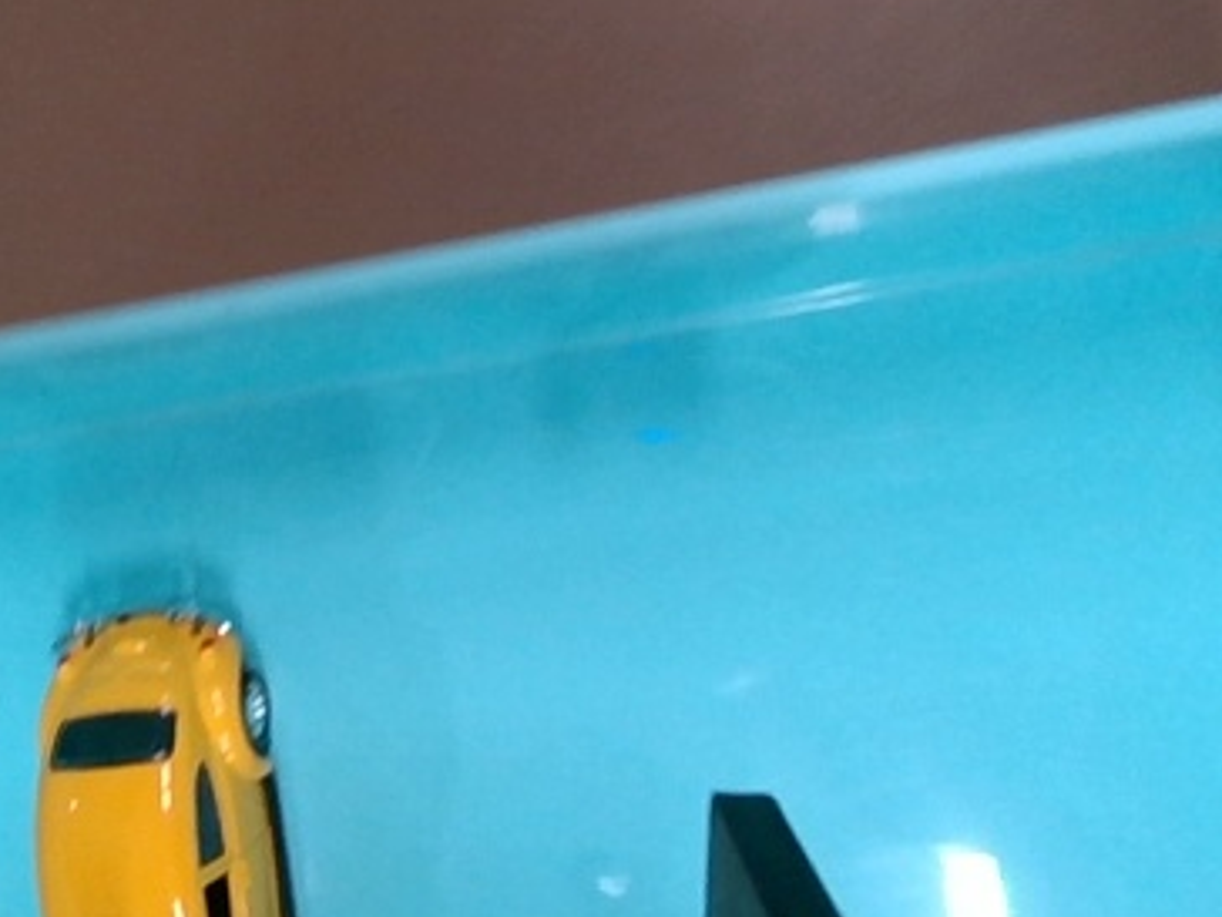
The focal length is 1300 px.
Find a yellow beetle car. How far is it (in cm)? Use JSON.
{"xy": [169, 868], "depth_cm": 24.9}
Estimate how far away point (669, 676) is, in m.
0.262
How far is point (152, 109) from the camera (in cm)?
29.1
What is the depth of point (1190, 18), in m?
0.250
